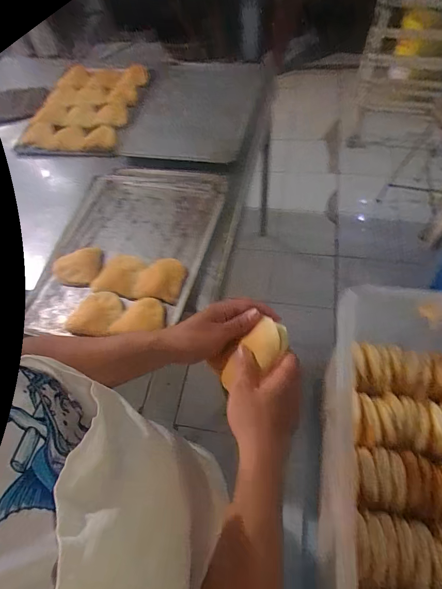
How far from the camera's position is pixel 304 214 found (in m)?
1.896

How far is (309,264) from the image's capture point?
179.5 centimetres

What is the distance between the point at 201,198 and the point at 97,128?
456 millimetres

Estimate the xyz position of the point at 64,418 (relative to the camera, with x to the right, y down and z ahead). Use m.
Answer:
(-0.141, 0.111, 0.312)

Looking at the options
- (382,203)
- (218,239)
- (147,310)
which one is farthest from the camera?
(382,203)

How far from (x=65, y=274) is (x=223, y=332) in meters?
0.482

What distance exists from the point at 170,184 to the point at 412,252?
4.420ft

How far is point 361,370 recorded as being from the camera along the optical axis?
66.2cm

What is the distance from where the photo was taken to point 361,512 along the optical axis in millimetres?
550

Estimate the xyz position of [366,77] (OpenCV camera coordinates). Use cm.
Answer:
(87.0, -130.0, 207.7)

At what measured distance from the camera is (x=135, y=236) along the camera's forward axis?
2.620 ft

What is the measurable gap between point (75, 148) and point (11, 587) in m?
1.093

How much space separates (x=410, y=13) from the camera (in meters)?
1.734

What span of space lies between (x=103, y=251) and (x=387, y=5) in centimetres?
194.1

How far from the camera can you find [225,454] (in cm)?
131.8

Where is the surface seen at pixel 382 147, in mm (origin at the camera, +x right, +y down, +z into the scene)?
(949, -865, 2035)

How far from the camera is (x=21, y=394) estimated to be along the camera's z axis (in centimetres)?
28.1

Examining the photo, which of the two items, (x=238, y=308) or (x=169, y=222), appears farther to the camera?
(x=169, y=222)

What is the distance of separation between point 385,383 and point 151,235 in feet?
1.898

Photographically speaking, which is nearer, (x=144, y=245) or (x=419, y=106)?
(x=144, y=245)

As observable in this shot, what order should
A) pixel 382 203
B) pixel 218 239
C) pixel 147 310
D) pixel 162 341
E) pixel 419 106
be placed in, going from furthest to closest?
1. pixel 419 106
2. pixel 382 203
3. pixel 218 239
4. pixel 147 310
5. pixel 162 341

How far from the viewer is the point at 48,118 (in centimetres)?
109.2

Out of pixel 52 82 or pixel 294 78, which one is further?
pixel 294 78
